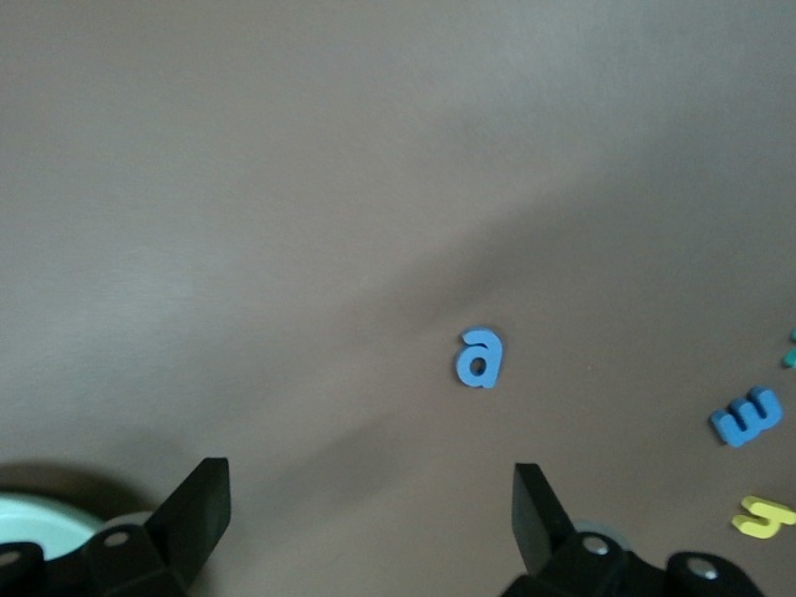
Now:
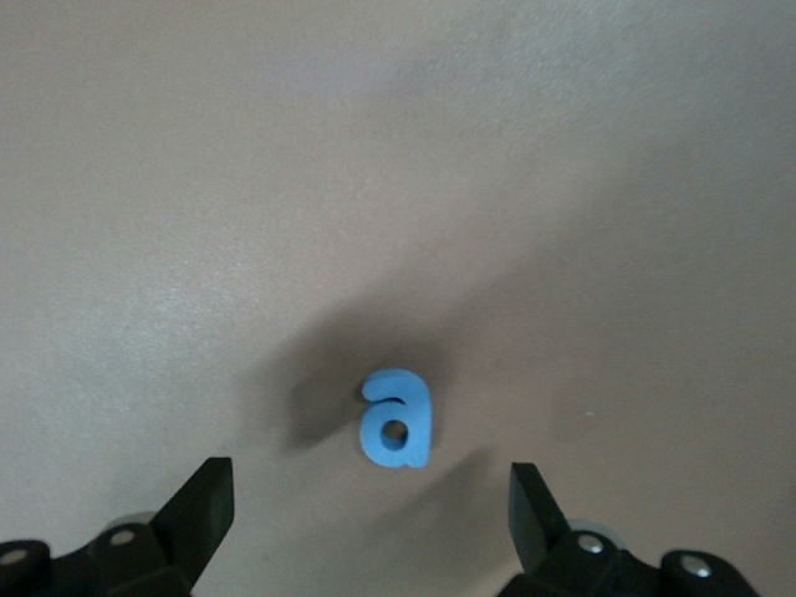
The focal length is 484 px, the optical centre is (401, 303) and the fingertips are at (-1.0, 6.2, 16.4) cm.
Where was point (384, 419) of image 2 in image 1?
[473, 356]
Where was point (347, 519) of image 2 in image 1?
[439, 417]
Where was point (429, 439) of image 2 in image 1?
[498, 371]
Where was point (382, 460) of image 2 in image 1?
[468, 381]
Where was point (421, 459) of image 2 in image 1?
[491, 383]
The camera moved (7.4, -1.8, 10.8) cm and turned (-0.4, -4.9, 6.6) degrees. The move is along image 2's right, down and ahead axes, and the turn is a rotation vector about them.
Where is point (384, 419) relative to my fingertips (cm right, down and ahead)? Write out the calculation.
In image 1: (473, 356)
Lens distortion: small
With the camera's turn undone = (473, 356) rotated by (0.4, 4.9, -6.6) degrees = (521, 342)
Disparity in x = 521 - 384 = 137 px
Pixels from centre = 521 - 401 = 120 px
Depth = (focal length · move right - pixels from centre · move ahead) / disparity = (484 · 7.4 - 120 · 10.8) / 137 = (3581.6 - 1296) / 137 = 2285.6 / 137 = 16.7 cm
Right of the camera = (x - centre x) · depth / focal length = (384 - 401) · 16.7 / 484 = -0.6 cm
Down from the camera = (y - centre y) · depth / focal length = (419 - 303) · 16.7 / 484 = 4.0 cm
From the fingertips = (right, down, depth) - fingertips = (-0.6, 4.0, 16.7) - (-1.0, 6.2, 16.4) = (0.4, -2.2, 0.3) cm
Would the fingertips close on that exact spot? no
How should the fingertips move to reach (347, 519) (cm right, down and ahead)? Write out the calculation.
In image 1: (439, 417)
Lens distortion: small
With the camera's turn undone = (439, 417) rotated by (0.4, 4.9, -6.6) degrees = (494, 407)
Disparity in x = 494 - 347 = 147 px
Pixels from centre = 494 - 401 = 93 px
Depth = (focal length · move right - pixels from centre · move ahead) / disparity = (484 · 7.4 - 93 · 10.8) / 147 = (3581.6 - 1004.4) / 147 = 2577.2 / 147 = 17.5 cm
Right of the camera = (x - centre x) · depth / focal length = (347 - 401) · 17.5 / 484 = -2.0 cm
Down from the camera = (y - centre y) · depth / focal length = (519 - 303) · 17.5 / 484 = 7.8 cm
From the fingertips = (right, down, depth) - fingertips = (-2.0, 7.8, 17.5) - (-1.0, 6.2, 16.4) = (-1.0, 1.6, 1.1) cm
Would the fingertips close on that exact spot? maybe
